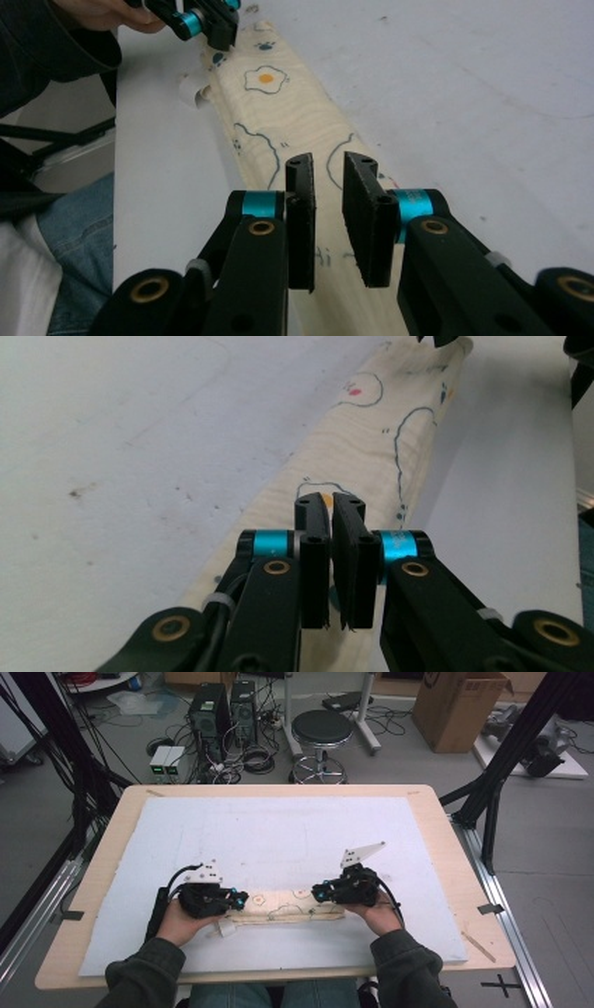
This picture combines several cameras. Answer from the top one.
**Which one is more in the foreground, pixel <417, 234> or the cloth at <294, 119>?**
pixel <417, 234>

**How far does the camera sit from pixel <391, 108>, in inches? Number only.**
7.9

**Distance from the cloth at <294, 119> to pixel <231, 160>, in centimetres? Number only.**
5.3

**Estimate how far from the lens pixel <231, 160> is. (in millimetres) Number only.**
213

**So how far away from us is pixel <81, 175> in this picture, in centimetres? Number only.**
129.9

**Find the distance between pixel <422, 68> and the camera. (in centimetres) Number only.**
21.6

